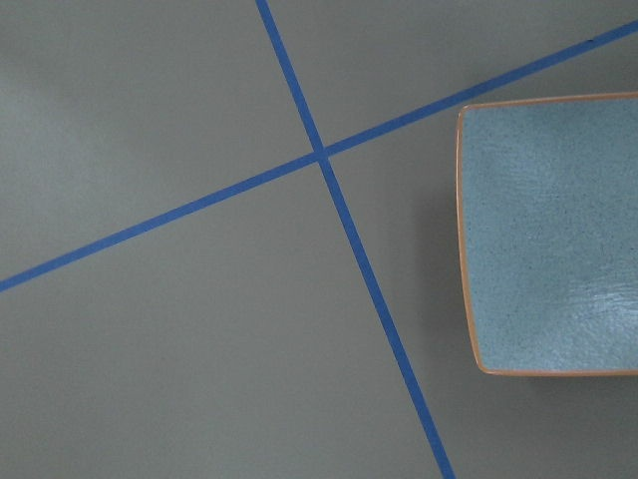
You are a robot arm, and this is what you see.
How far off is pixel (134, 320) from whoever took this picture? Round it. about 44cm
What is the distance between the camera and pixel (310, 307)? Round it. about 43cm
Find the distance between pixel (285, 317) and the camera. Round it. about 43cm
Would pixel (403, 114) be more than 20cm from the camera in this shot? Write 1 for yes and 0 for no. 1
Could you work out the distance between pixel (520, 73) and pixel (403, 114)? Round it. about 11cm
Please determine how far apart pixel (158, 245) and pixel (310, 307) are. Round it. about 16cm
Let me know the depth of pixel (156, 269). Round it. about 45cm
